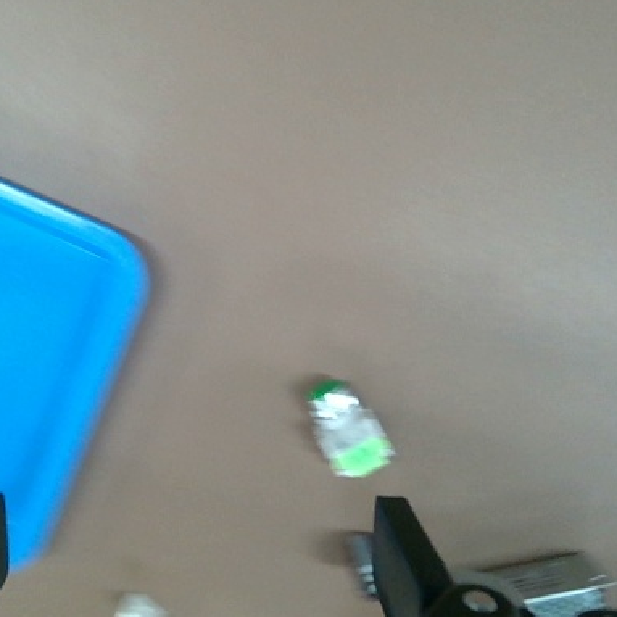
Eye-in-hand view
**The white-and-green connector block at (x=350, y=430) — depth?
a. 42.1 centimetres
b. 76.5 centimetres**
a

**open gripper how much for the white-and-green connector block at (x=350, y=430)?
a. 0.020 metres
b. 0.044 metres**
b

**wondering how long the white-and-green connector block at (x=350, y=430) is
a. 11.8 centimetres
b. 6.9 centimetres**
b

